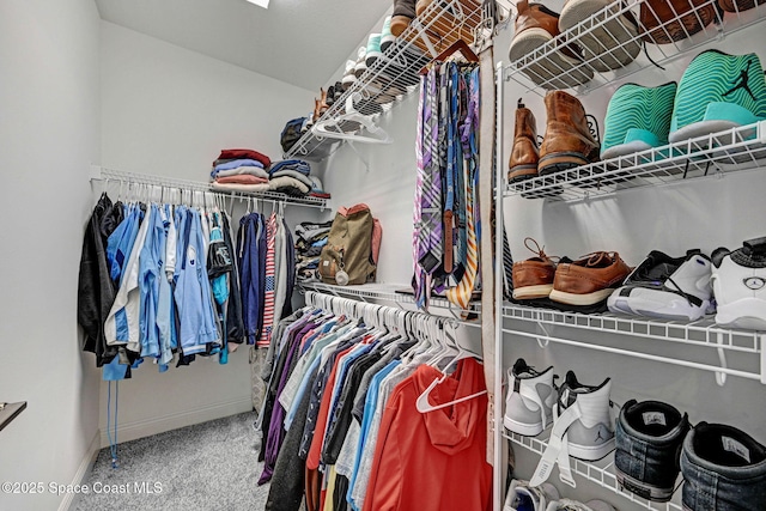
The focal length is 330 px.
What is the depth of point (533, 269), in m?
0.864
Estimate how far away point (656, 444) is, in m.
0.642
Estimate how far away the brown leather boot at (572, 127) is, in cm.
82.9
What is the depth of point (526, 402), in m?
0.850
